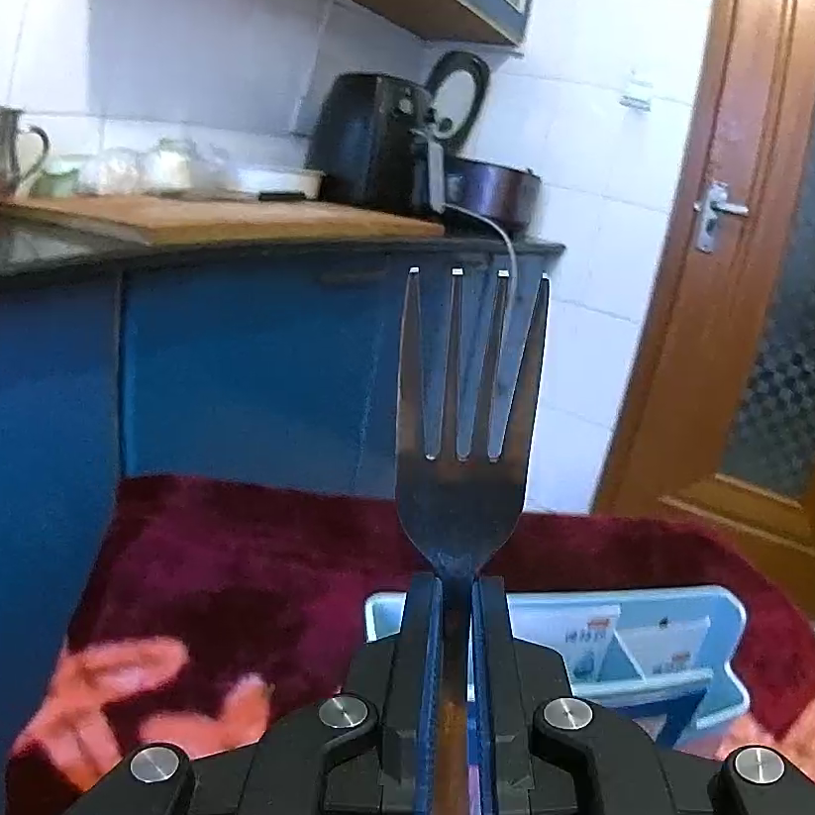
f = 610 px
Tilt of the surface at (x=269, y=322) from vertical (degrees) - 0 deg
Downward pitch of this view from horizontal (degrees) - 21 deg
